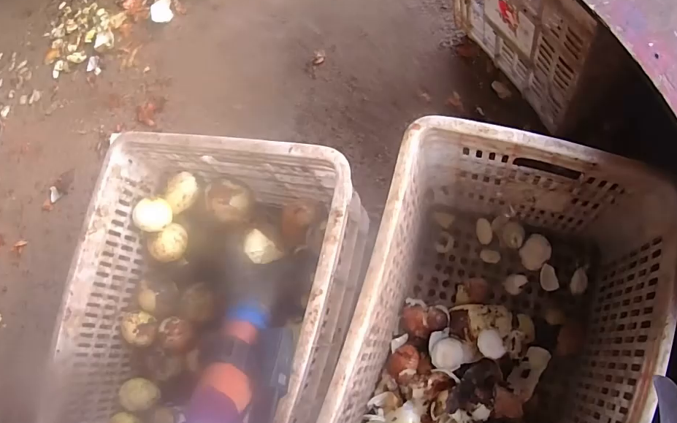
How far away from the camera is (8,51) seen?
123.3cm

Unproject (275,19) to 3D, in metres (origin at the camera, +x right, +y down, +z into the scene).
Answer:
(-0.122, -0.428, 0.932)

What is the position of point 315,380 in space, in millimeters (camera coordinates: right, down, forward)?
(-23, 212, 542)

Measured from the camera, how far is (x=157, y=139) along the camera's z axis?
567 millimetres

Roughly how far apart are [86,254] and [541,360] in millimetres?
706

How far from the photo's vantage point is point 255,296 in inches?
20.36

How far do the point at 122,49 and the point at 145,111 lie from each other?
0.24 meters

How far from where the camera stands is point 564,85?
0.57 m

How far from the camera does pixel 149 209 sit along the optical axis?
63.1 cm

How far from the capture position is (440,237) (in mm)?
739

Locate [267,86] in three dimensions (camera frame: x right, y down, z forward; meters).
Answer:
(-0.139, -0.259, 0.901)

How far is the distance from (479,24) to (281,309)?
0.57m

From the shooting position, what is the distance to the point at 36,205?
3.225ft

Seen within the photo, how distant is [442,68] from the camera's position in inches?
32.17

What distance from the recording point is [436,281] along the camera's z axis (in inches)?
27.96
